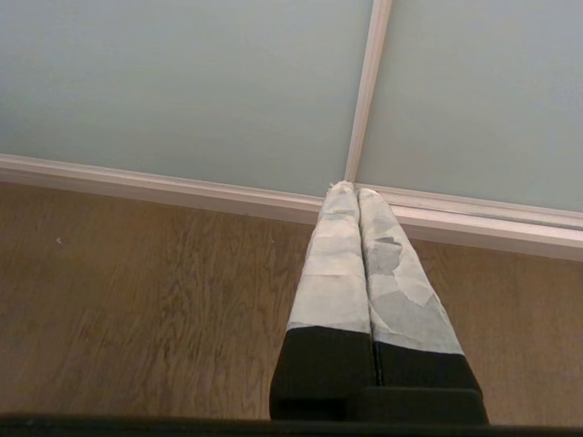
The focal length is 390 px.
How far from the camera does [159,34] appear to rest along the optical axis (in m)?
0.43

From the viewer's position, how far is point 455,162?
1.839 ft

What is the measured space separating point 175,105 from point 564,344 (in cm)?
74.5

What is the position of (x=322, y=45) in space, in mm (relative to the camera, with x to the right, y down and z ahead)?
(36, -197, 443)

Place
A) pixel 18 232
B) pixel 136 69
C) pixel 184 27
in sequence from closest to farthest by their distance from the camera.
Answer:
pixel 184 27
pixel 136 69
pixel 18 232

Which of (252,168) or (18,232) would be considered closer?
(252,168)

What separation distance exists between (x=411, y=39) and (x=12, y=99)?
1.756 feet

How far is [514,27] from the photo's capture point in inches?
15.13

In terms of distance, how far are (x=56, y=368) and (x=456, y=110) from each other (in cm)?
72.6

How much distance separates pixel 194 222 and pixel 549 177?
2.001ft

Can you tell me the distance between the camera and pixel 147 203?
0.79m

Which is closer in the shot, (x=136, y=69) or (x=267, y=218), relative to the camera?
(x=136, y=69)

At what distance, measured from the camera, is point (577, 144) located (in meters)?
0.49

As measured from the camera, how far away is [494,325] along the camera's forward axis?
0.67 meters

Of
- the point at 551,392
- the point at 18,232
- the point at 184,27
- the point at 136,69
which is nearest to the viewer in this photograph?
the point at 184,27

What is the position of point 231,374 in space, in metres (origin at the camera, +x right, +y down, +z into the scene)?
(-0.098, 0.254, 0.645)

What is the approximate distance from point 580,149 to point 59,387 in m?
0.85

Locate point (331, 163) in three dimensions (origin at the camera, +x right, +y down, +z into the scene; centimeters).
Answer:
(6.4, -8.7, 62.0)

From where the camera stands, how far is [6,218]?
778 millimetres

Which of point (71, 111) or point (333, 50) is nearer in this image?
point (333, 50)

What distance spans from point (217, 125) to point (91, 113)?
17.9cm

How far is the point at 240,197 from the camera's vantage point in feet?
2.39

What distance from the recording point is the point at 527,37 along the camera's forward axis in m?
0.39
